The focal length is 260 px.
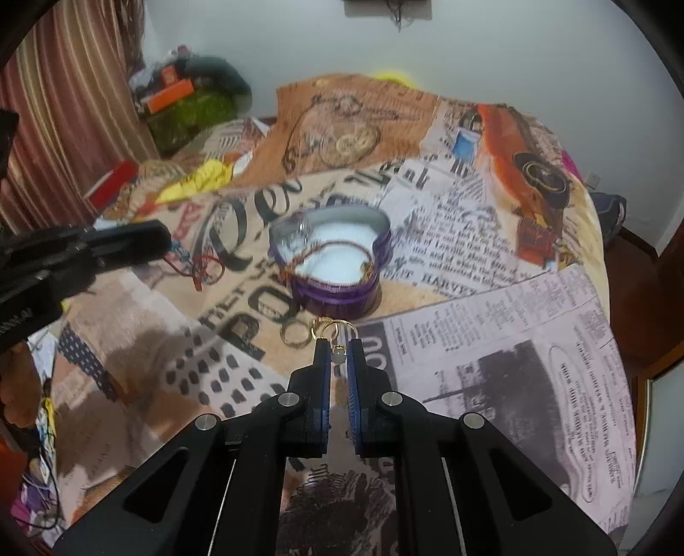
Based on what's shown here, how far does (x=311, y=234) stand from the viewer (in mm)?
221

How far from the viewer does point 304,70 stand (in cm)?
110.5

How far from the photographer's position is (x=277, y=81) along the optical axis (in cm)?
120.1

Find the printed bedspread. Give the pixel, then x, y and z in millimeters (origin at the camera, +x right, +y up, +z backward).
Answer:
[513, 325], at (138, -33, -166)

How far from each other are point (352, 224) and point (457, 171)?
213 millimetres

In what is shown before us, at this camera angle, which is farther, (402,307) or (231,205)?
(231,205)

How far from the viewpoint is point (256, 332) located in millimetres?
184

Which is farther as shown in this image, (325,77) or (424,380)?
(325,77)

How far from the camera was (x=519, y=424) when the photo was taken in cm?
11.9

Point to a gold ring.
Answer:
(338,332)

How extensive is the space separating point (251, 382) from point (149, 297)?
6.23 inches

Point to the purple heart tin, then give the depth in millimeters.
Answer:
(338, 295), 174 millimeters

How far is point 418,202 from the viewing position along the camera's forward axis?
0.832ft

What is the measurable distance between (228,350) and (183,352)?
0.036 m

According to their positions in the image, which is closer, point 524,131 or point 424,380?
point 424,380

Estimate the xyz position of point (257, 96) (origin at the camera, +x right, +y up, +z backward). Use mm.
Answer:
(-482, 1182, -1322)

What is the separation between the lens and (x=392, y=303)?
0.650 feet

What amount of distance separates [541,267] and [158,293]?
0.381 m

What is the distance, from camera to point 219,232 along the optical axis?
0.939 feet

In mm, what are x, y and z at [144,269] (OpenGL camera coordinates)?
(-219, 15, -250)
